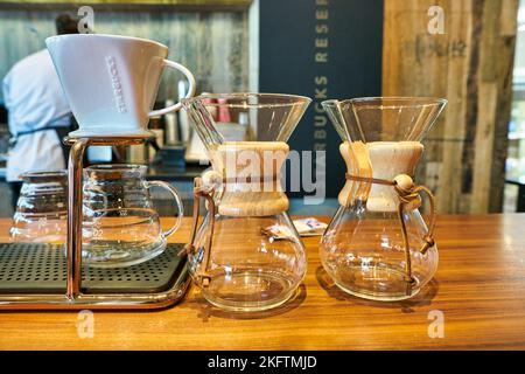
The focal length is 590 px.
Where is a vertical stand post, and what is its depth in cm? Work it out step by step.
Pixel: (75, 219)
Edge pixels: (72, 299), (78, 139)
Size in the image = sqrt((78 - 72)**2 + (299 - 139)**2) = 160 px
Actual size ~ 15.2 cm
Distance from the camera = focal length * actual size / size in the image = 590 * 15.2 / 160 = 56.0 cm
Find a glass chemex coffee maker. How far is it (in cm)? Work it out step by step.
Pixel: (245, 201)
Edge pixels: (243, 94), (247, 311)
Size in the image = sqrt((247 - 243)**2 + (311 - 94)**2) = 217 px
Actual size ~ 21.0 cm
Distance from the camera = focal length * actual size / size in the image = 590 * 21.0 / 217 = 57.1 cm
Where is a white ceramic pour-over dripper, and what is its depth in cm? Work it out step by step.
Pixel: (112, 82)
Edge pixels: (48, 49), (180, 108)
Size in the image = sqrt((180 - 48)**2 + (108 - 49)**2) = 145 px
Actual size ~ 13.7 cm
Distance from the camera = focal length * actual size / size in the image = 590 * 13.7 / 145 = 55.7 cm
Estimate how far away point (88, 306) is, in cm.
55.4
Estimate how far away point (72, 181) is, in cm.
55.9
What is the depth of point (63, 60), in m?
0.545
